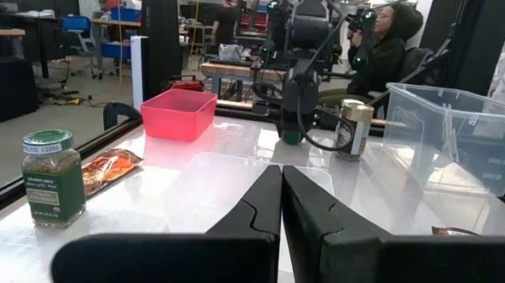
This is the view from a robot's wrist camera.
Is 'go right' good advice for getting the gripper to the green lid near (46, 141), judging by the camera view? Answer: no
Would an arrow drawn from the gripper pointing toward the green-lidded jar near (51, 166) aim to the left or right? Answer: left
